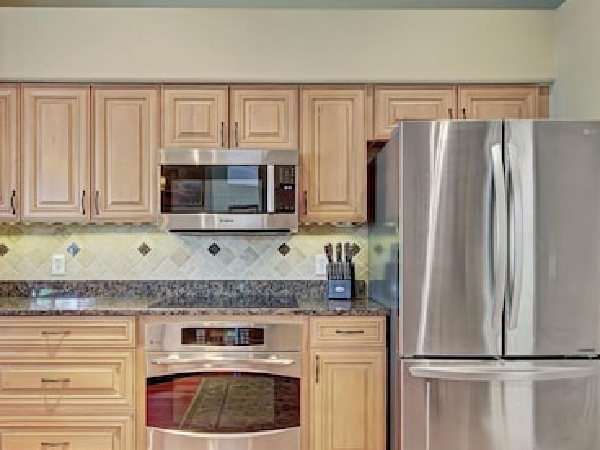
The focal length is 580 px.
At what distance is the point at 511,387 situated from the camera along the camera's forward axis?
2.61 meters

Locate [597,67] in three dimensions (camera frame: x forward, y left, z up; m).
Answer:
(2.86, -1.41, 0.74)

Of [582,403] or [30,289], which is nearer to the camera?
[582,403]

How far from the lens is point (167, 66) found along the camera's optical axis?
3.23 m

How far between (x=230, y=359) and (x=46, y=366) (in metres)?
0.91

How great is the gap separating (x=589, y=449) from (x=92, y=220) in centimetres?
277

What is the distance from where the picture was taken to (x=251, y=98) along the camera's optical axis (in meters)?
3.28

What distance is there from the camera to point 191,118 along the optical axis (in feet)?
10.7

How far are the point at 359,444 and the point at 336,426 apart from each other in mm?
145

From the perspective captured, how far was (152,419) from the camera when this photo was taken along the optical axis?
9.23ft

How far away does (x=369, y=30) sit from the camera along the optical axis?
3284mm

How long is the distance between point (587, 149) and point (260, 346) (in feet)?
5.84

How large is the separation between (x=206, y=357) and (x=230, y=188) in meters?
0.91

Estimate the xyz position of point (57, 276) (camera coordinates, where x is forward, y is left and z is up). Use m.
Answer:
(3.48, 1.48, -0.31)

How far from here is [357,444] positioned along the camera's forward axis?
2.83 meters

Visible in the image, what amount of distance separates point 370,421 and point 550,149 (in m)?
1.54

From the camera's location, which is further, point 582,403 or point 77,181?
point 77,181

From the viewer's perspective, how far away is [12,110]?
3207mm

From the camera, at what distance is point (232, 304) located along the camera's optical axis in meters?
3.31

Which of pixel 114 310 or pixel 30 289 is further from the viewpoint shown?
pixel 30 289

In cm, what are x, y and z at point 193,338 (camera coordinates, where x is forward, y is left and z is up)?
(284, 53, -57)
